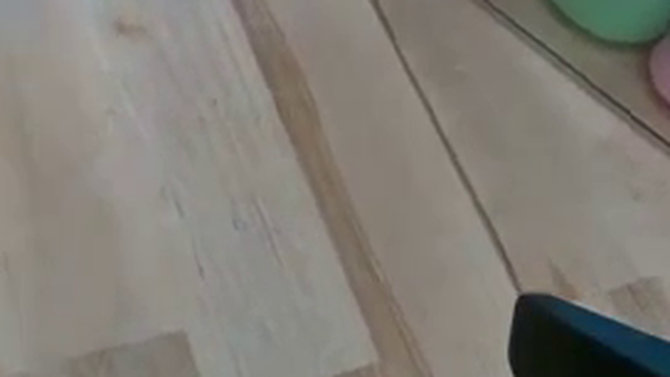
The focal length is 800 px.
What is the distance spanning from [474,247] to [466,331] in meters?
0.024

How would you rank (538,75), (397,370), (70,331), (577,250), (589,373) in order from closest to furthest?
(589,373), (70,331), (397,370), (577,250), (538,75)

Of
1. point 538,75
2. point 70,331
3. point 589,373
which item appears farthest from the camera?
point 538,75

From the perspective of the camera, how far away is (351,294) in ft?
0.666

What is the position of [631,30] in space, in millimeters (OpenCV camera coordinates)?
(87, -47, 261)

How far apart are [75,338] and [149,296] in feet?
0.066

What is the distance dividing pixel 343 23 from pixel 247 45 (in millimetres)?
32

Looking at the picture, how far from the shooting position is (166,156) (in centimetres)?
20.4

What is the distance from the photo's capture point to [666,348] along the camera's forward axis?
0.097 metres

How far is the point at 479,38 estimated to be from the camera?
260 millimetres

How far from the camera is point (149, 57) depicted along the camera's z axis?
21.7 cm

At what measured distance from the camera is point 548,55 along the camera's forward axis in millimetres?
265

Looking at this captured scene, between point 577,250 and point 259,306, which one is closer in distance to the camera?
point 259,306

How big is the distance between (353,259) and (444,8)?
0.096 meters

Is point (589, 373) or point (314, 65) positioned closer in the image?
point (589, 373)

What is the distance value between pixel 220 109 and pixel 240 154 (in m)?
0.014

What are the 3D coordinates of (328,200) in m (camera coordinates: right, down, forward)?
(-0.003, 0.003, 0.214)

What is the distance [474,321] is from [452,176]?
0.042 m

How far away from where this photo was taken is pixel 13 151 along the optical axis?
19.1 cm

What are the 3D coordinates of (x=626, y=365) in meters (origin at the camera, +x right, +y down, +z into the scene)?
(0.030, 0.019, 0.092)

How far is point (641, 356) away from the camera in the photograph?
3.66 inches

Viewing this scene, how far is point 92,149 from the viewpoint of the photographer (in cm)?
19.8
